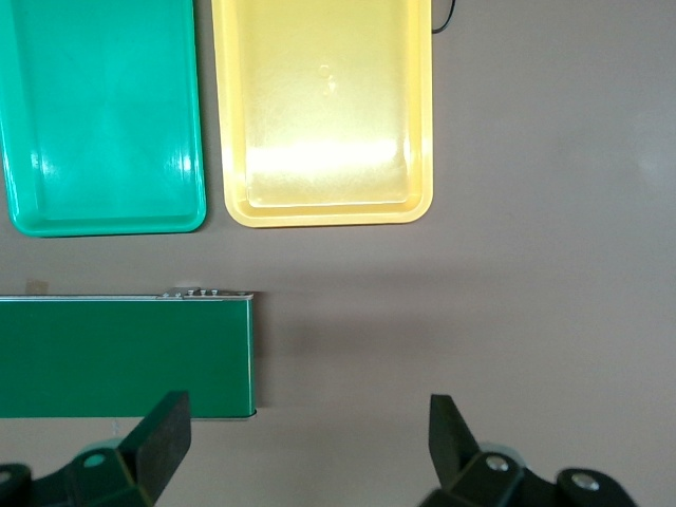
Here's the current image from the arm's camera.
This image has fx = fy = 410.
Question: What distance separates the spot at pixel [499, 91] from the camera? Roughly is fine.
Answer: 53 cm

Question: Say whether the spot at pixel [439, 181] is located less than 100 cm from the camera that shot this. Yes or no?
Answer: yes

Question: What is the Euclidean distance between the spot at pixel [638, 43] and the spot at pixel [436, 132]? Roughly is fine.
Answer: 28 cm

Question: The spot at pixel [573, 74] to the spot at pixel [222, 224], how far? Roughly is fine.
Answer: 50 cm

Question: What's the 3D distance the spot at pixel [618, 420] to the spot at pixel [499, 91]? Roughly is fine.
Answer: 49 cm

